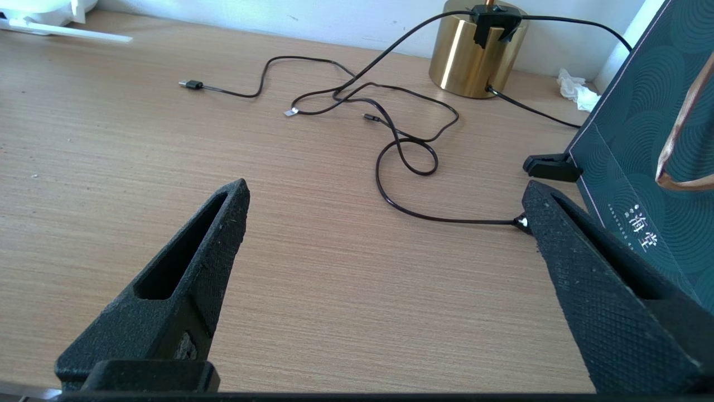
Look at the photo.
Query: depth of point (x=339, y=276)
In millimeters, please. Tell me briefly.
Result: Looking through the camera, point (x=339, y=276) is about 315mm away.
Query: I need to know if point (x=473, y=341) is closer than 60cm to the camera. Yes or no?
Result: Yes
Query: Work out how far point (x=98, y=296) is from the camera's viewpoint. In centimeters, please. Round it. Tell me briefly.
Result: The camera is separated from point (x=98, y=296) by 28cm.
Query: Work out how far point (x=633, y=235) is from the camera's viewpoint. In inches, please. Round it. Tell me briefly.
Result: Point (x=633, y=235) has a depth from the camera of 13in.
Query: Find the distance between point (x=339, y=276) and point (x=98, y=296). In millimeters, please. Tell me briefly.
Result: Measured in 3D, the distance from point (x=339, y=276) to point (x=98, y=296) is 191mm.
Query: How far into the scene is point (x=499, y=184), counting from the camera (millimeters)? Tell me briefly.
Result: From where the picture was taken, point (x=499, y=184) is about 420mm away.
